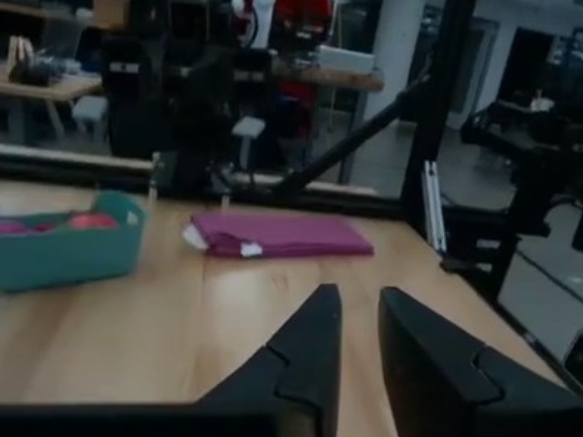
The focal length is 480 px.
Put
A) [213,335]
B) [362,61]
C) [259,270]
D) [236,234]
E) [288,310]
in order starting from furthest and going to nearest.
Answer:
1. [362,61]
2. [236,234]
3. [259,270]
4. [288,310]
5. [213,335]

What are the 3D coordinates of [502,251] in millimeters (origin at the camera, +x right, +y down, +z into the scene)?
(383, 60, 846)

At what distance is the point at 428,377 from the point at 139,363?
1.101 ft

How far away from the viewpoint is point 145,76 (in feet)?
1.785

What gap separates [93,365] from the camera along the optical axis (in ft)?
1.168

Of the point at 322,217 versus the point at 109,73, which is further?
the point at 322,217

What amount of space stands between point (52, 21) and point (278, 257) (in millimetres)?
3322

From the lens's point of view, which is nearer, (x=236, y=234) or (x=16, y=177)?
(x=236, y=234)

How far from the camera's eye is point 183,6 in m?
0.550

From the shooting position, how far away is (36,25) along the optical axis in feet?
11.364

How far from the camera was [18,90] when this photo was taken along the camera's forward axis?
5.906 feet

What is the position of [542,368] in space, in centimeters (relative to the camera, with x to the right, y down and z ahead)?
(24.3, 14.5, 44.6)

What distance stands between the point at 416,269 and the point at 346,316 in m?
0.187

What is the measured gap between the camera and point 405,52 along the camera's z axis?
445.7cm

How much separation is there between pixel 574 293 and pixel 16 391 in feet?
9.998

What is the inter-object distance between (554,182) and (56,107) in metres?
1.991

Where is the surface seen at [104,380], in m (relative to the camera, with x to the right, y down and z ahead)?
(-0.134, 0.116, 0.344)

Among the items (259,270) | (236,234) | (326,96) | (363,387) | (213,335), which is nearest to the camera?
(363,387)

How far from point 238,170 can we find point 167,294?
16.19 inches

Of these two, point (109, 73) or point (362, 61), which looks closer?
point (109, 73)

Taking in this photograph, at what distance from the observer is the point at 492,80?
462.6cm

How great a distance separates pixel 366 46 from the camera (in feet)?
14.730

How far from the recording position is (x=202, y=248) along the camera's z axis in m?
0.552
